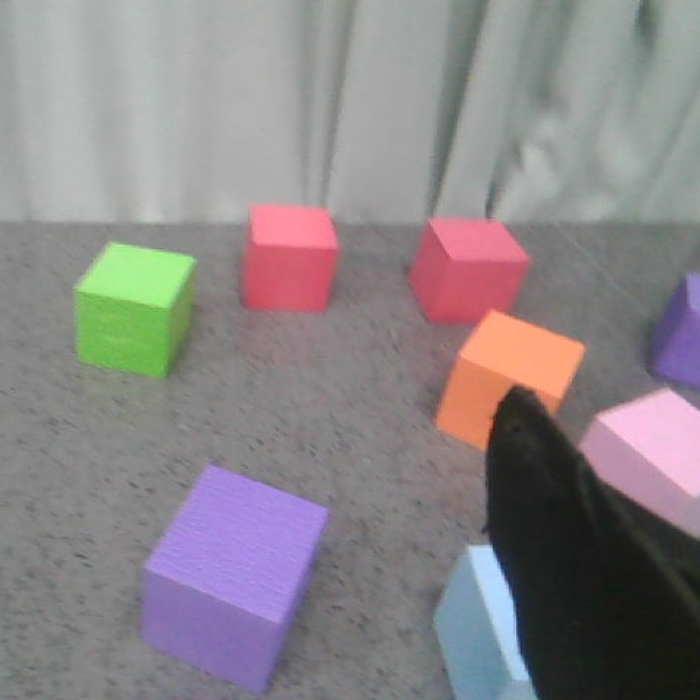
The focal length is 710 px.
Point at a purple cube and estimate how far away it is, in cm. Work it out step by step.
Pixel: (234, 573)
Edge pixels: (192, 664), (262, 483)
Size in pixels = sqrt((262 - 192)**2 + (664 - 483)**2) = 194 px
Actual size ~ 8.3 cm
Distance from the camera = focal length * actual size / size in pixels = 710 * 8.3 / 194 = 30.4 cm
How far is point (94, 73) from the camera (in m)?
0.560
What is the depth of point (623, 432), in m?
0.374
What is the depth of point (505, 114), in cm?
62.1
